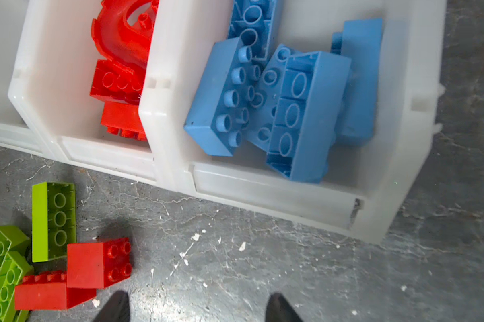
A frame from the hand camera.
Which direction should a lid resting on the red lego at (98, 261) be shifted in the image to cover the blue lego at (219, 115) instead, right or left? Right
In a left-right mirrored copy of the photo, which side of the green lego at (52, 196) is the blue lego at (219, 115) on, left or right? Left
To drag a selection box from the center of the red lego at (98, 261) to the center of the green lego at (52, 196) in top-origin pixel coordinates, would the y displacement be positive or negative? Negative
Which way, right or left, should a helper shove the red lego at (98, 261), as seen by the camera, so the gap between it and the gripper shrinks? Right
